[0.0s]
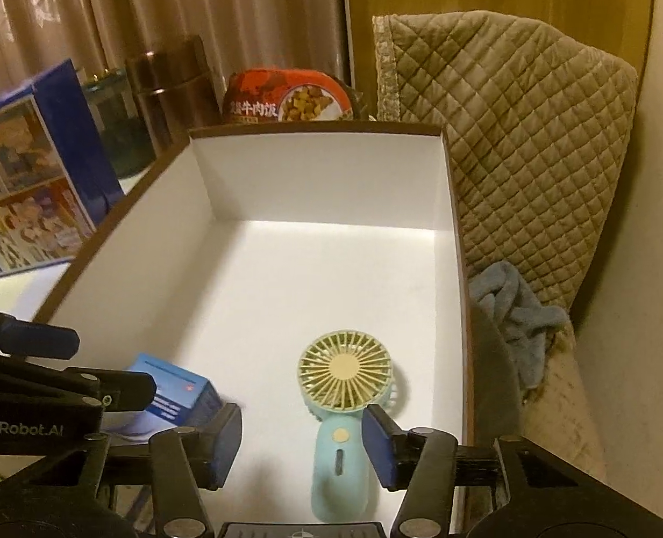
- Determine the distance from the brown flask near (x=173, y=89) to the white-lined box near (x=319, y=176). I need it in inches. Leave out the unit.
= 9.8
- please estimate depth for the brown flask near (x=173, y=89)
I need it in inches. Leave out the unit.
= 18.0
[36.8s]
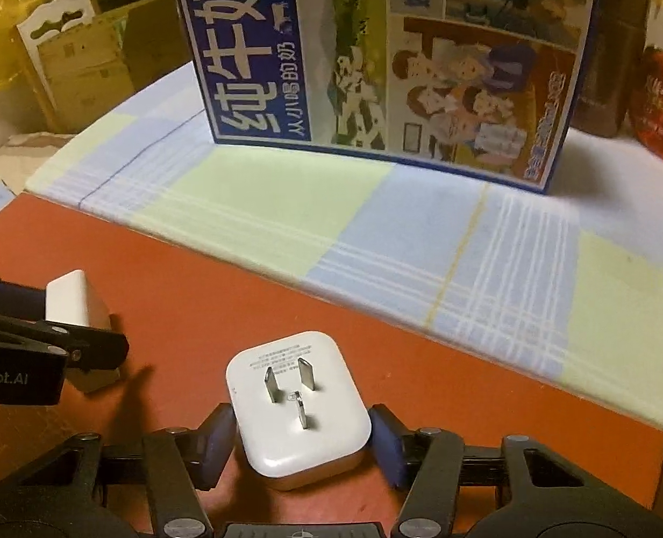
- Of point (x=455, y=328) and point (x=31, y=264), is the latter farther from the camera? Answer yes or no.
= yes
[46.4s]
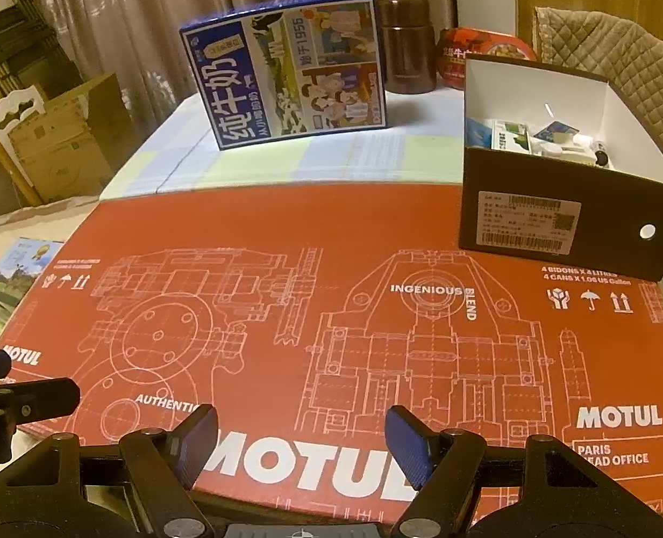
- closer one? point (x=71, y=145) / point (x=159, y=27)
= point (x=71, y=145)
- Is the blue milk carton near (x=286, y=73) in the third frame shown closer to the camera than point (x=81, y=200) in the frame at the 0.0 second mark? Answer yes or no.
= no
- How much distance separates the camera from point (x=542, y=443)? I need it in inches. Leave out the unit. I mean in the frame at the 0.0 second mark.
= 20.9
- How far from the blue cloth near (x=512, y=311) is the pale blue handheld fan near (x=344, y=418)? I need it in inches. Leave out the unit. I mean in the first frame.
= 17.6
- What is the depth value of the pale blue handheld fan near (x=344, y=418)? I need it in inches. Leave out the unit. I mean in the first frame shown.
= 9.2
